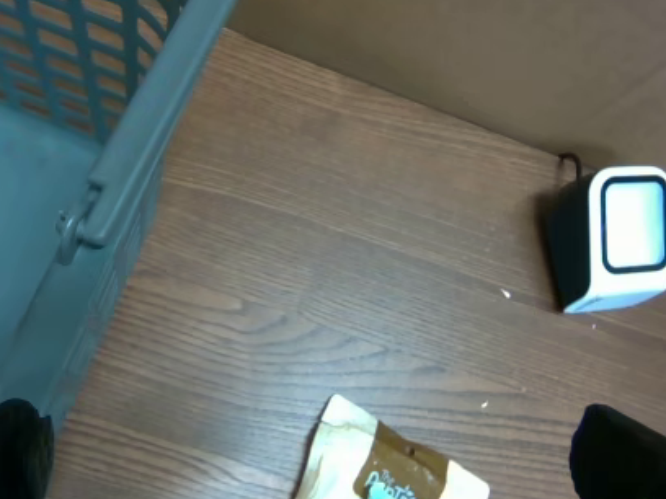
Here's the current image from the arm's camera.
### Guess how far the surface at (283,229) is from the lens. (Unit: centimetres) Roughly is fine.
~48 cm

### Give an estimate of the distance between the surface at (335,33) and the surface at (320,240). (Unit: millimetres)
~198 mm

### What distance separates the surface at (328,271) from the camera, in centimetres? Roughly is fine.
~48 cm

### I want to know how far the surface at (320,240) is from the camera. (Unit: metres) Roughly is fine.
~0.48 m

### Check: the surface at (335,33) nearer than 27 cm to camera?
Nope

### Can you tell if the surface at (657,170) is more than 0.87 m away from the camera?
Nope

